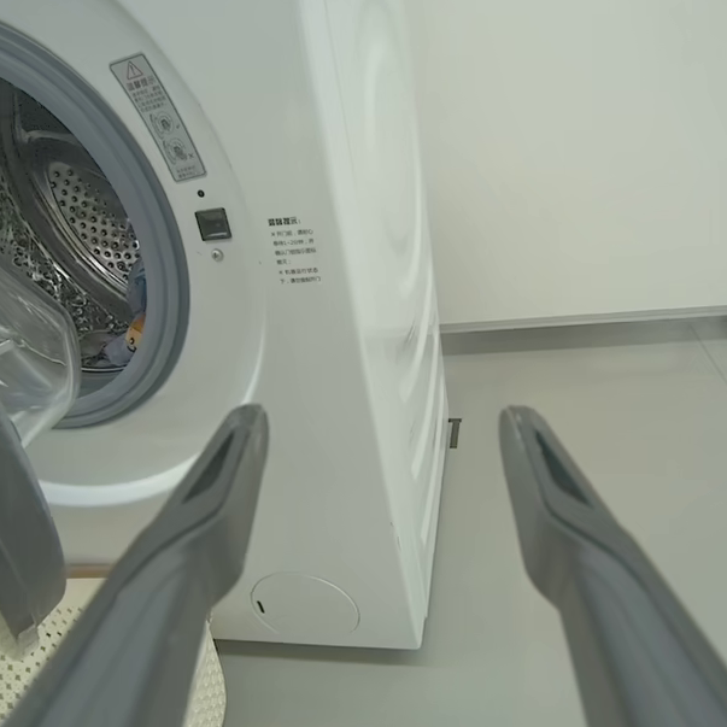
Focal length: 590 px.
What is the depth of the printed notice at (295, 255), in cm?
37.6
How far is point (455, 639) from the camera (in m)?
0.638
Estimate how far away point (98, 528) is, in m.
0.576
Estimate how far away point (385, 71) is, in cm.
54.5
